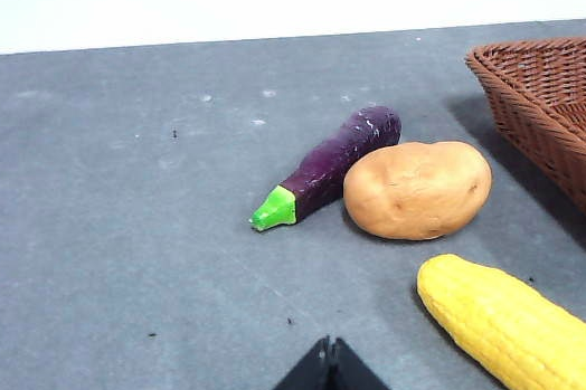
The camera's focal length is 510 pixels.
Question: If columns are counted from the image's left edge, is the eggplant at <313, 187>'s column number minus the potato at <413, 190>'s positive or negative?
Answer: Negative.

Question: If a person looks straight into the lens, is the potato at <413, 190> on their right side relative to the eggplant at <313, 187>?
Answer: No.

